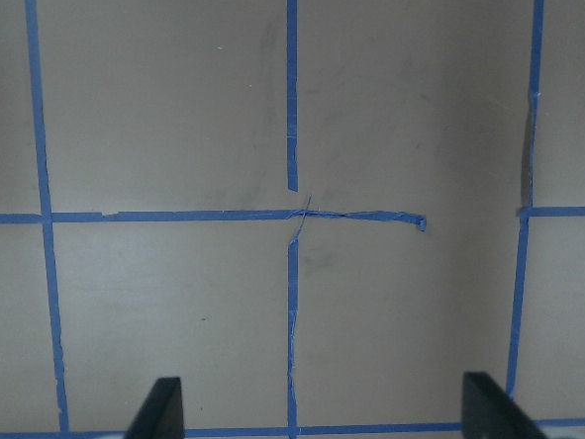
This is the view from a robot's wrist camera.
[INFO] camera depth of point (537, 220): 47.2 cm
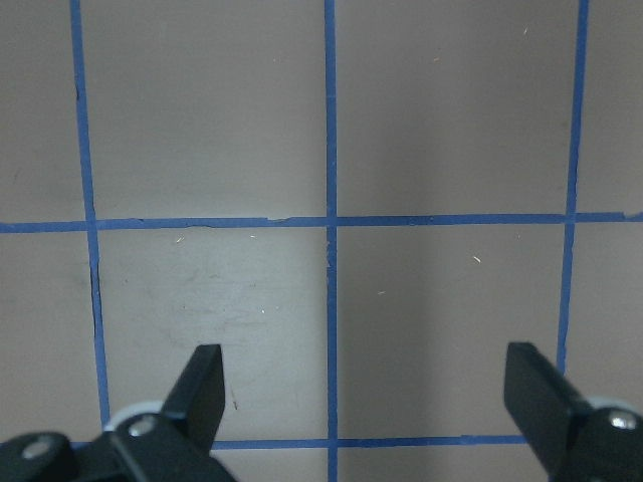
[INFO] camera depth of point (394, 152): 46.2 cm
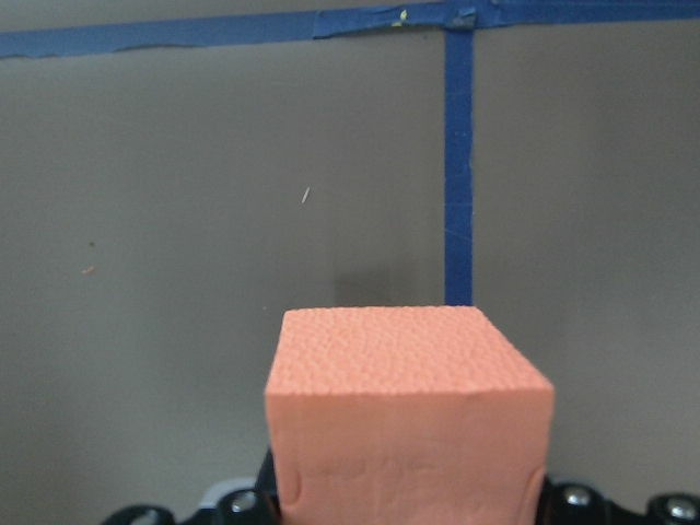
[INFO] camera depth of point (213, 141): 18.5 cm
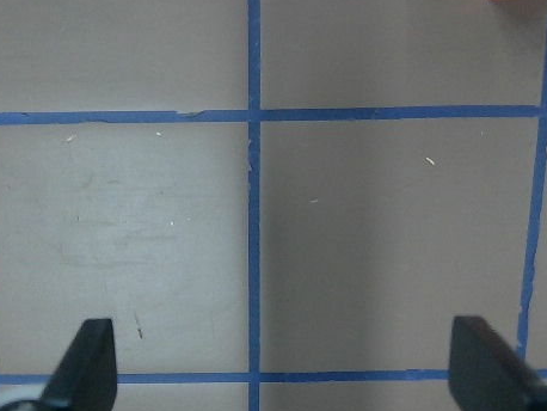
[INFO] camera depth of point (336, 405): 52.3 cm
